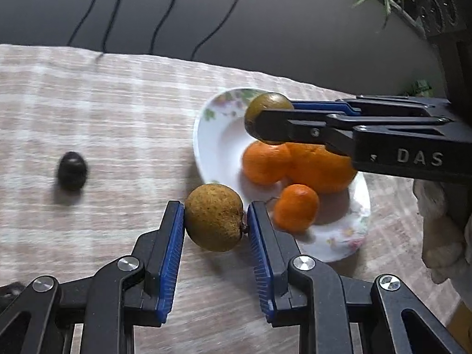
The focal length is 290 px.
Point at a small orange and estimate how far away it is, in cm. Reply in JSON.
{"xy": [295, 210], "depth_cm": 19.5}
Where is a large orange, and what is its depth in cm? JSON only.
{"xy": [315, 168], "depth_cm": 22.3}
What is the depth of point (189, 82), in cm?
30.5
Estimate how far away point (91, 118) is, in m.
0.219
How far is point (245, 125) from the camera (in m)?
0.182
